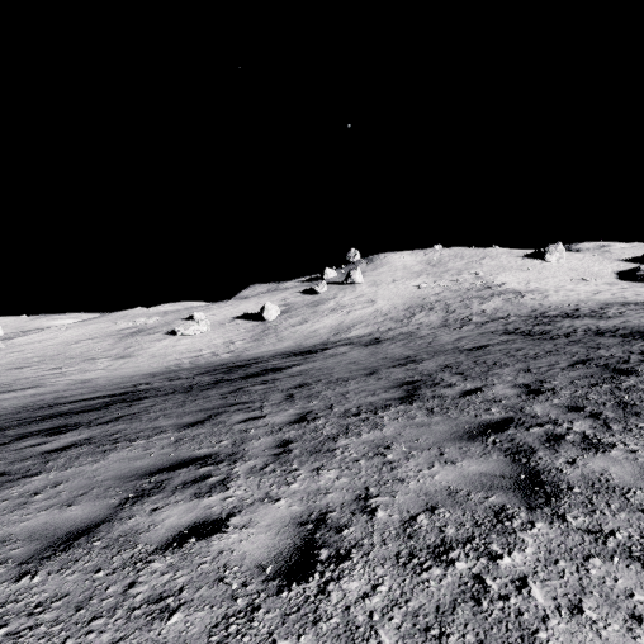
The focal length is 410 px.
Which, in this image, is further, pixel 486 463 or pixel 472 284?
pixel 472 284

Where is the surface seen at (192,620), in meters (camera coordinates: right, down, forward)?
(-0.79, 1.81, 2.30)

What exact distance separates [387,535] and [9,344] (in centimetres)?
5678

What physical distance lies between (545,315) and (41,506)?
30009mm

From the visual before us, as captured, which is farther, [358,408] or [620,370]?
[620,370]

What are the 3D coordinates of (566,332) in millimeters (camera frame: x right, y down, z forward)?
(9797, 526, 16881)

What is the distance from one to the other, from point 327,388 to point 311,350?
56.6 ft

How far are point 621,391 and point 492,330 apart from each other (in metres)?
17.3

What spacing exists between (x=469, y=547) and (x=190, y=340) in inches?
1656

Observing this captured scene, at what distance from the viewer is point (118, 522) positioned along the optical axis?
11.8 ft

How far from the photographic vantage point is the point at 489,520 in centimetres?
315

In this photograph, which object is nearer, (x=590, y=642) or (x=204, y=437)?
(x=590, y=642)

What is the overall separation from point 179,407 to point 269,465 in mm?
5878

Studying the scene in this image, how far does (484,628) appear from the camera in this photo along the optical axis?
2.11m

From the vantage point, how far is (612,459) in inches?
159

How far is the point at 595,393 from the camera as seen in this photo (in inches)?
259

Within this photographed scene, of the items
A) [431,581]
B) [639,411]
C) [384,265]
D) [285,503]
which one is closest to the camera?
[431,581]

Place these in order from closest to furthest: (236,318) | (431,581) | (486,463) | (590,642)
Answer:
(590,642) → (431,581) → (486,463) → (236,318)

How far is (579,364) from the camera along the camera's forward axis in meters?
9.33

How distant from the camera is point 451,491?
3691 mm

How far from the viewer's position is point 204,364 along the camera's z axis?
30.5 m

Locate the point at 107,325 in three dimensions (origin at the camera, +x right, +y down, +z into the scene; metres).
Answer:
(-28.62, 0.62, 52.57)

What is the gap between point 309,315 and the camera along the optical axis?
47441mm
